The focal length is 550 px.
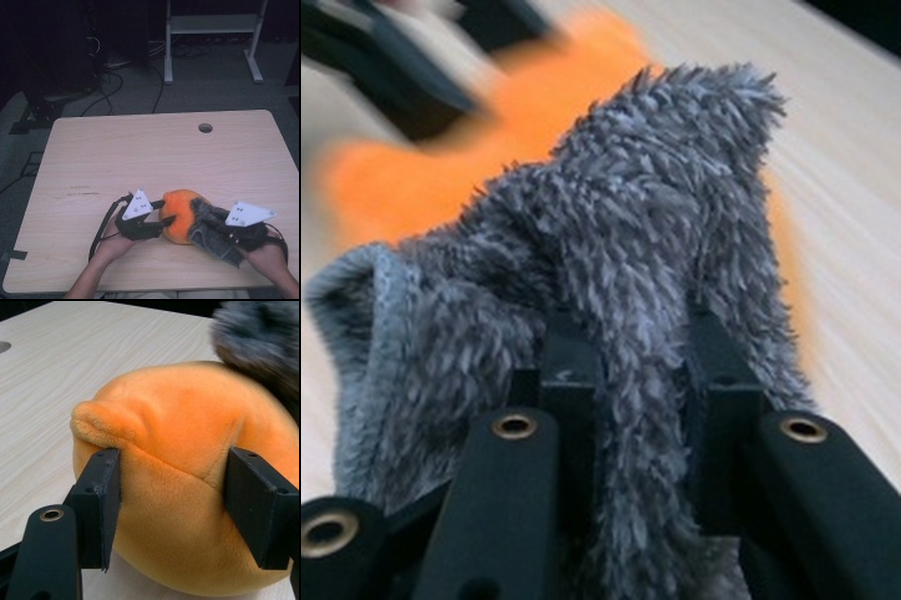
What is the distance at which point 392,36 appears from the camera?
12.8cm

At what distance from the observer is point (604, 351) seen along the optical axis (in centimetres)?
8.3

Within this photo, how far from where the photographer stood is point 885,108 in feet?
1.375

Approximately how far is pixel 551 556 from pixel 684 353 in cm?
4.1

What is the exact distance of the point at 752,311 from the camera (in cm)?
10.4

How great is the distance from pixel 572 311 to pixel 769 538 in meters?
0.044

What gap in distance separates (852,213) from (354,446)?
0.980ft

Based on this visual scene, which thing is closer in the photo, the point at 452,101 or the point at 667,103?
the point at 667,103

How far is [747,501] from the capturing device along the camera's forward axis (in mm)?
71

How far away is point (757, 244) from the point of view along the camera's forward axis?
99mm

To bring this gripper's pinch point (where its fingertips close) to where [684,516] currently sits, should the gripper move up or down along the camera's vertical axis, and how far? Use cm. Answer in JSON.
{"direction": "down", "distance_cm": 2.4}

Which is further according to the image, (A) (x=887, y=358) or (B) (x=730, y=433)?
(A) (x=887, y=358)

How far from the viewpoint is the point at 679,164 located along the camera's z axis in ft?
0.303

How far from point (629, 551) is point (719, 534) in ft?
0.044

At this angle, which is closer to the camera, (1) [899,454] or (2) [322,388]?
(2) [322,388]

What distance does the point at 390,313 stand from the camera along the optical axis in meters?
0.088

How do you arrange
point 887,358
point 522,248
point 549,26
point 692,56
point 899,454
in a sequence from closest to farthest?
1. point 522,248
2. point 549,26
3. point 899,454
4. point 887,358
5. point 692,56

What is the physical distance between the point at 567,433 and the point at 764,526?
0.088 ft

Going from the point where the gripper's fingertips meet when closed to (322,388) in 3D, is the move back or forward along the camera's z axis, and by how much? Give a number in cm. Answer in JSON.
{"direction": "forward", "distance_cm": 6.2}

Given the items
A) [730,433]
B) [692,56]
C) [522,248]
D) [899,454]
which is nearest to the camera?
[730,433]

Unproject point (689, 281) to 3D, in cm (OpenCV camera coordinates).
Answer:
(1.5, -0.3, 9.4)

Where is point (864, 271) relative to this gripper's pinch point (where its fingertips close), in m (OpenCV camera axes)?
(0.130, -0.021, 0.169)

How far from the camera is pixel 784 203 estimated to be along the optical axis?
1.002ft

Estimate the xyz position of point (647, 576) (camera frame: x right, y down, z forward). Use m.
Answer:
(0.006, 0.038, 0.075)

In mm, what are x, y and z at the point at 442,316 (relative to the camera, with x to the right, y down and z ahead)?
(-26, 3, 89)

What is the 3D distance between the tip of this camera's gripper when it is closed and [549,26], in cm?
10.6
